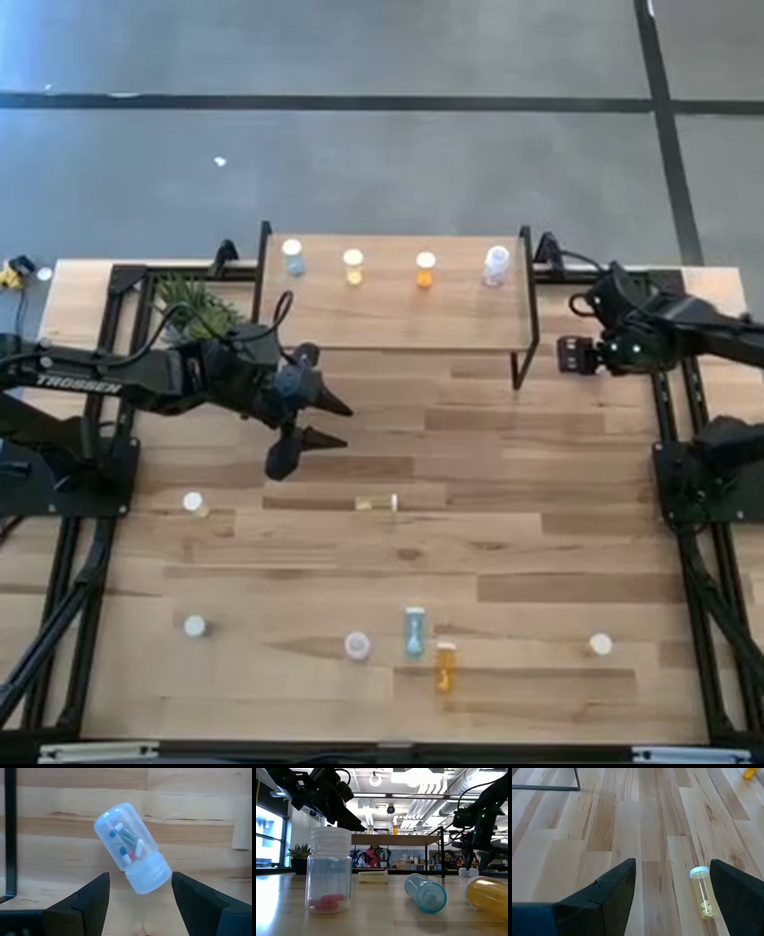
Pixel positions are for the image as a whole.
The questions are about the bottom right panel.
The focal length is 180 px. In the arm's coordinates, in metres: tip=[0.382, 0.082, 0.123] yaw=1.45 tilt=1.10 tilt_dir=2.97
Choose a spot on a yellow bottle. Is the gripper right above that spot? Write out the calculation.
Yellow bottle: pixel (701, 891)
Spot straight below the gripper: (657, 932)
Error right in the image ≈ 0.059 m
Error up in the image ≈ 0.053 m
Image right, in the arm's axes = (cos(yaw), sin(yaw)) = (cos(1.45), sin(1.45)) = (0.121, 0.993)
Image up, in the arm's axes = (-sin(yaw), cos(yaw)) = (-0.993, 0.121)
Move = error right · image right + error up · image up = 0.059 · (0.121, 0.993) + 0.053 · (-0.993, 0.121) = (-0.045, 0.065) m
Target = tip + move = (0.382, 0.082) + (-0.045, 0.065) = (0.337, 0.147) m
Length of the move = √((-0.045)² + 0.065²) = 0.079 m
Lined up (within 0.02 m)? 0.079 ≥ 0.02, so no
